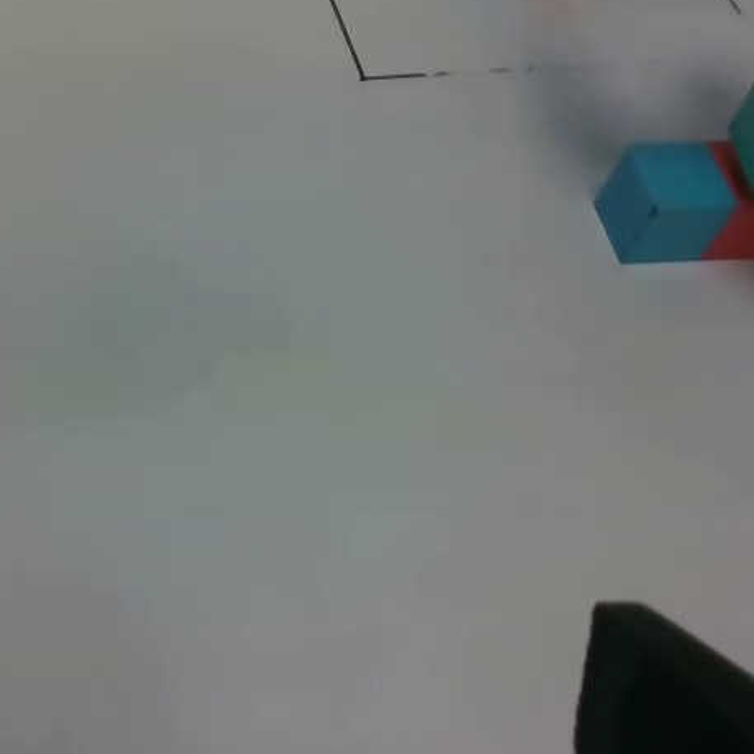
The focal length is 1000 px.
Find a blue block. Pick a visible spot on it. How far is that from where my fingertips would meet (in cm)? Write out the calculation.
Where the fingertips would meet: pixel (260, 637), depth ≈ 12.4 cm
Blue block: pixel (667, 203), depth ≈ 40.0 cm
Forward = object depth − fingertip depth = 40.0 − 12.4 = 27.6 cm
Right of the fingertips ≈ 16.8 cm
Down from the fingertips ≈ -10.5 cm
Distance = √(forward² + right² + down²) = √(27.6² + 16.8² + (-10.5)²) = 34.0 cm
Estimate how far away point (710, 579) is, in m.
0.346
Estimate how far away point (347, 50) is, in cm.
49.7
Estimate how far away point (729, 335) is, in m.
0.410
